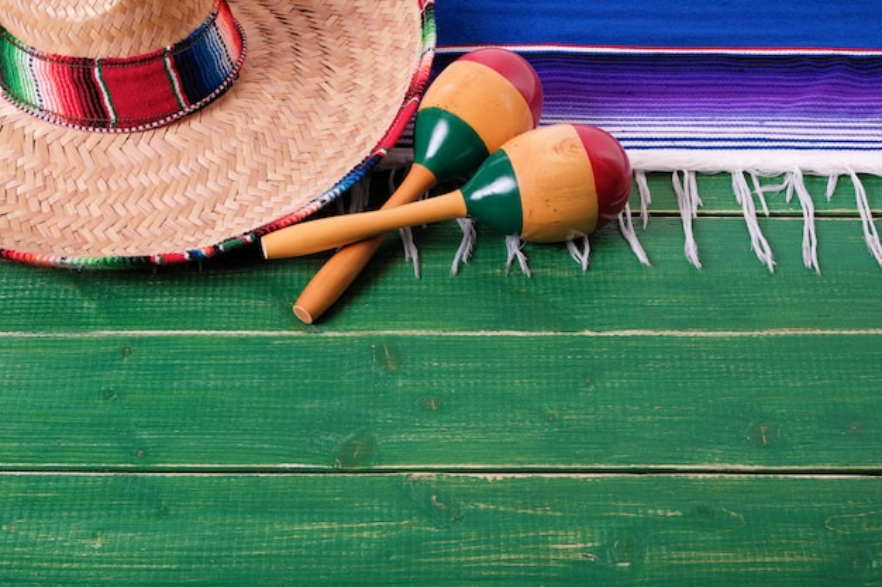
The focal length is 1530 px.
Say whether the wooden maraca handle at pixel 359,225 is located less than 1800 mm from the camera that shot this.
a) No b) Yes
b) Yes
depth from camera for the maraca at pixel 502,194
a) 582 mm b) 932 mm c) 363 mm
b) 932 mm
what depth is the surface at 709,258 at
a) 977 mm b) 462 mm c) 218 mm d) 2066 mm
a) 977 mm
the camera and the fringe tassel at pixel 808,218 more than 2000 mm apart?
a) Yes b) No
b) No
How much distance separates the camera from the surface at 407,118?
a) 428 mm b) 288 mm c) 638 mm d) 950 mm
d) 950 mm
